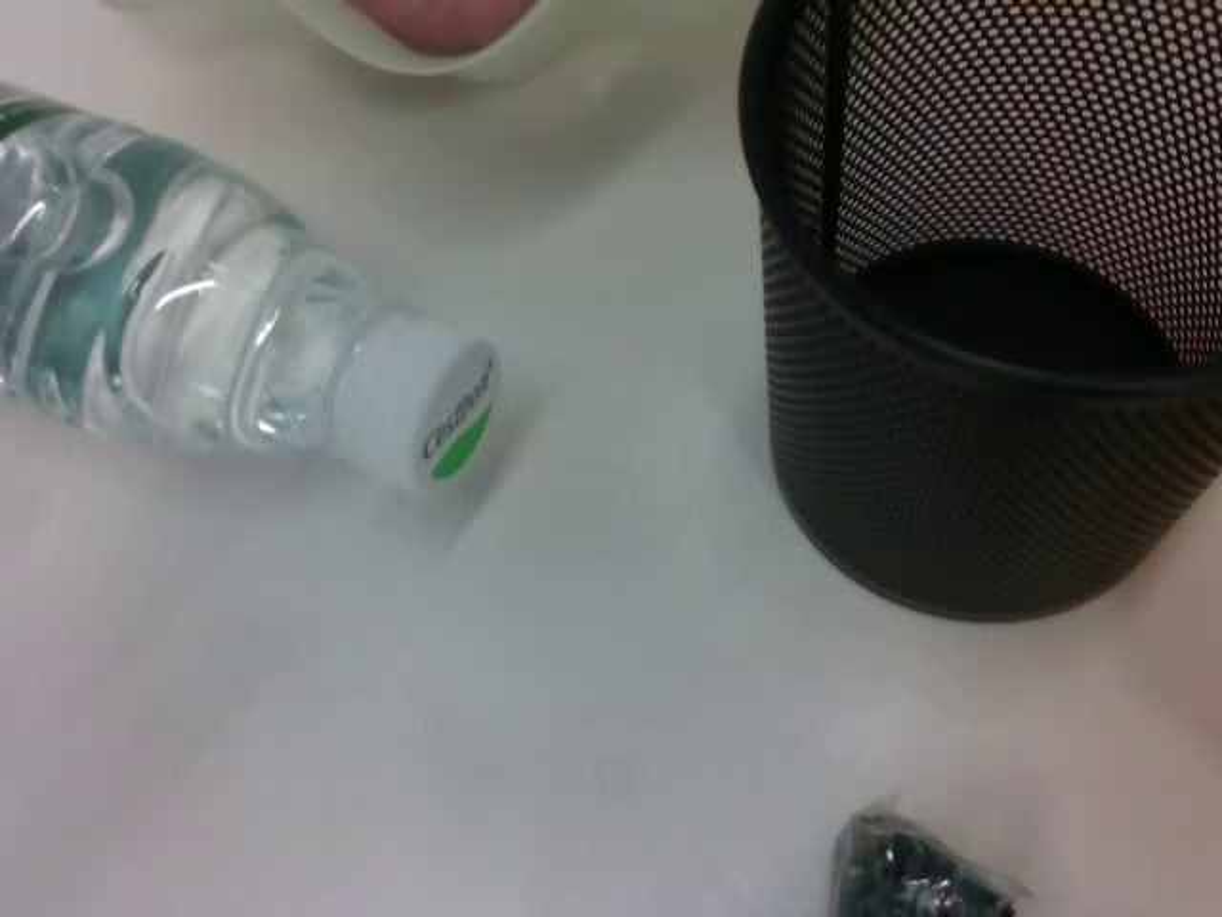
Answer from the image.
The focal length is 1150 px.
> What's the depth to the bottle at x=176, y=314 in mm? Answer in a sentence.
The camera depth at the bottle at x=176, y=314 is 212 millimeters.
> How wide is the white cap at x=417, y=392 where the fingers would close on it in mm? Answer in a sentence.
Width-wise, the white cap at x=417, y=392 comes in at 29 millimeters.
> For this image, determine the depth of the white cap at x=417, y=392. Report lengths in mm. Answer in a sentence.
The white cap at x=417, y=392 has a depth from the camera of 205 millimeters.
